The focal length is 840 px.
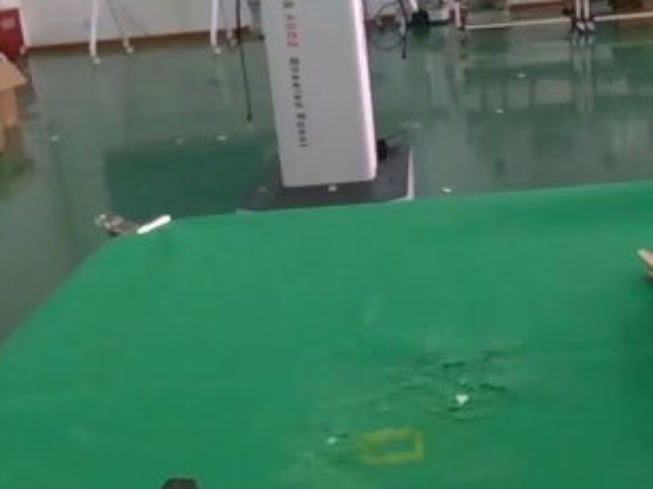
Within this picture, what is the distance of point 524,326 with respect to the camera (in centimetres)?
64.9

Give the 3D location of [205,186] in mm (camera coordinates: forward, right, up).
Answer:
(3628, -508, 256)

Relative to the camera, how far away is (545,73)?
4.582m

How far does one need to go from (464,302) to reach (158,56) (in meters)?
5.897

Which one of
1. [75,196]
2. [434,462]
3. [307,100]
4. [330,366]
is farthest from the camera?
[75,196]

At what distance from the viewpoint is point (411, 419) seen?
0.559 metres

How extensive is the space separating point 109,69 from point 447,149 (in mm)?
3250

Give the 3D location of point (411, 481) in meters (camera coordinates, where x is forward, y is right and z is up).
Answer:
(0.502, 0.051, -0.137)

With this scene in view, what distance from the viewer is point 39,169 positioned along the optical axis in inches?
161.88

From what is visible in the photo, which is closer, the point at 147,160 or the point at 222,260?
the point at 222,260

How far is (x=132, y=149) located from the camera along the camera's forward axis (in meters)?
4.238

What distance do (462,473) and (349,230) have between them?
39.9cm

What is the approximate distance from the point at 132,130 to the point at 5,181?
754mm

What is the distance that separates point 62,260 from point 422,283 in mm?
2550

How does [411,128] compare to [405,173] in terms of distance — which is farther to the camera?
[411,128]

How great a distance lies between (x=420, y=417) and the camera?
0.560m

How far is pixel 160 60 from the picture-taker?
617.3 cm

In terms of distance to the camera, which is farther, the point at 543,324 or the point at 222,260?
the point at 222,260

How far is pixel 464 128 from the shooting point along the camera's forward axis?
3.856 meters

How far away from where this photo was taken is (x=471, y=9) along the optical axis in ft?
18.893

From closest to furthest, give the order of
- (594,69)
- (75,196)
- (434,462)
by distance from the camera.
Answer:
(434,462) → (75,196) → (594,69)

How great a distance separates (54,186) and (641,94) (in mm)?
2824

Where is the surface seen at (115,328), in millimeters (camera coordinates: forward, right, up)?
(738, -175, -68)
